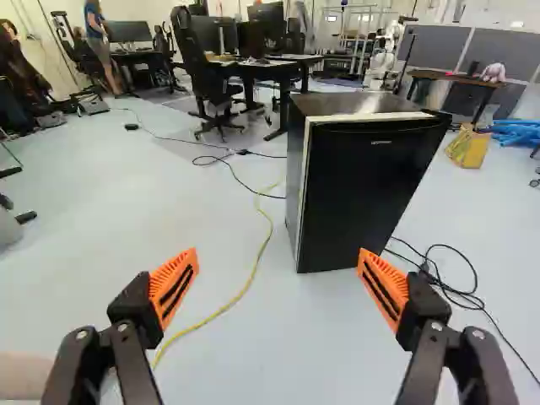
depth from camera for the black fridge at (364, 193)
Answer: ~79 centimeters
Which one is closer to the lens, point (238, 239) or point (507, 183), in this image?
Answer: point (238, 239)
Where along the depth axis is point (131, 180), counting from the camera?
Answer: ~183 centimeters
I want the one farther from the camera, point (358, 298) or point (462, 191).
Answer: point (462, 191)
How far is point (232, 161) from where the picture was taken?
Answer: ~210 centimeters
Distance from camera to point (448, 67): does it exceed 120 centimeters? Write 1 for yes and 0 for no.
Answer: 1
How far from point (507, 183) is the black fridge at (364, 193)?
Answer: ~210 centimeters
